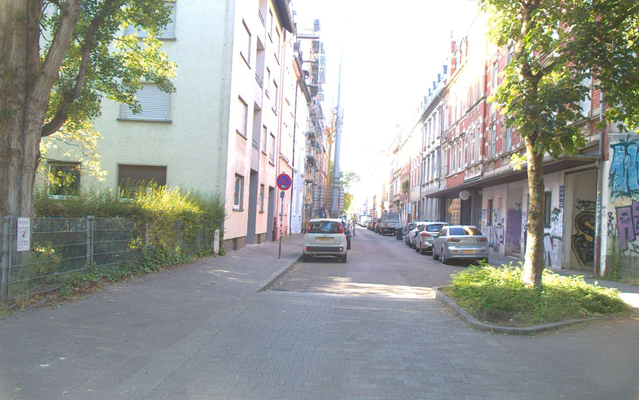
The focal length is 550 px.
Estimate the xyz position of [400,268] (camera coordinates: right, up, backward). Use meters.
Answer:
(2.63, -2.13, -17.86)

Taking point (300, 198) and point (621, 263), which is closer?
point (621, 263)

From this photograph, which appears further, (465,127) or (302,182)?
(302,182)

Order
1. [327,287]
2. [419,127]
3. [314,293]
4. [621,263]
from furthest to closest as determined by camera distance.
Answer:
1. [419,127]
2. [621,263]
3. [327,287]
4. [314,293]

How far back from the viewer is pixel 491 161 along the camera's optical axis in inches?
1191

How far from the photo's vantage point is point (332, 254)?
20493 mm

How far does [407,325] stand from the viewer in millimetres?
7757

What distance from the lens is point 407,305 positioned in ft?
32.1

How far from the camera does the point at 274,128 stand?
1207 inches

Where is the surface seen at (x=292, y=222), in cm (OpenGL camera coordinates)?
(-207, -166, -4232)

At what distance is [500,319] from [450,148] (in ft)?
118

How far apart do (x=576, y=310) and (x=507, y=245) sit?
18.3m

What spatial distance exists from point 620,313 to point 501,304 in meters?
2.67

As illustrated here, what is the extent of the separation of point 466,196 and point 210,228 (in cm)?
1934

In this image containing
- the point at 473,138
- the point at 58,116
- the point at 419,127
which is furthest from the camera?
the point at 419,127

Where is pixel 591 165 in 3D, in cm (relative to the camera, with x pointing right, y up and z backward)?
(878, 107, -1761)

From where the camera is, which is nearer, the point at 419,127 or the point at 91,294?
the point at 91,294

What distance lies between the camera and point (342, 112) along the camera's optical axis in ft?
172

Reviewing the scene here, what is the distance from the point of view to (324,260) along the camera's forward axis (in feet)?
67.1

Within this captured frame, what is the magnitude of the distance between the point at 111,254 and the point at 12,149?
2.81 meters

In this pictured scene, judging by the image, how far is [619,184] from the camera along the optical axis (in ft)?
53.6

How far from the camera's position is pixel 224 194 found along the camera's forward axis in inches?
747

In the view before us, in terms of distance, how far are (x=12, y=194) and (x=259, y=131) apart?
57.2 feet
